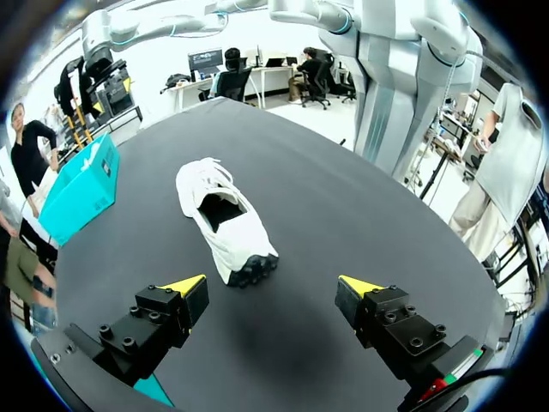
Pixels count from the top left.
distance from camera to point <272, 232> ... 12in
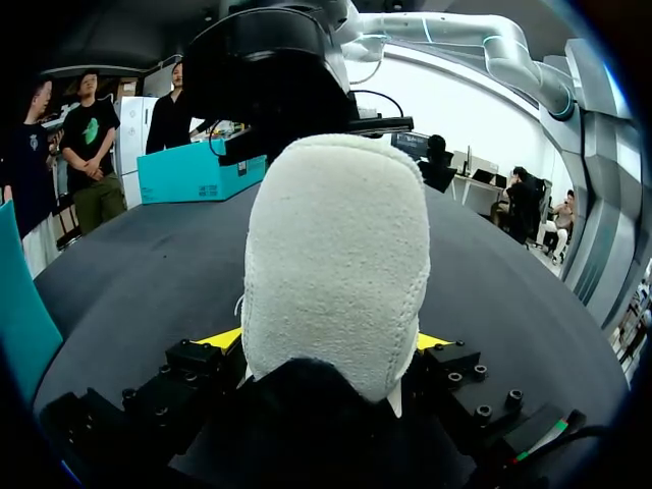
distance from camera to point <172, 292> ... 6in
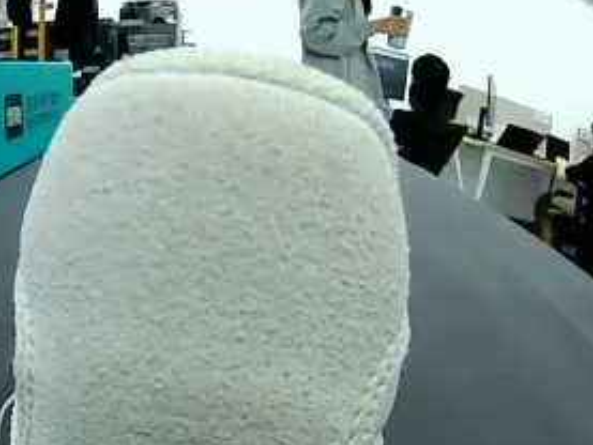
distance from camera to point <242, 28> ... 115in
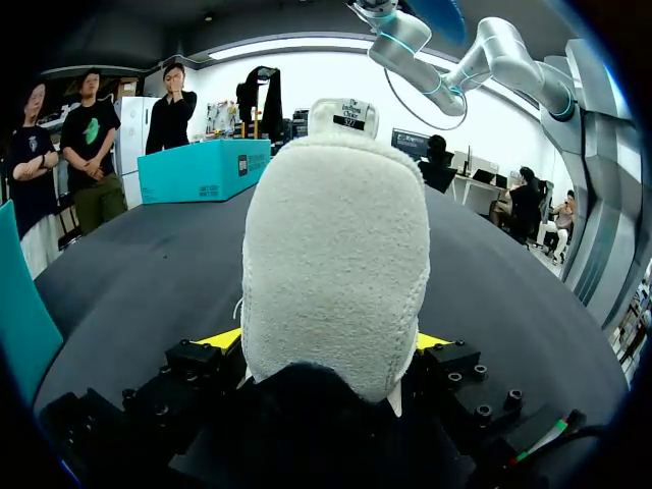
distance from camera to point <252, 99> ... 73in
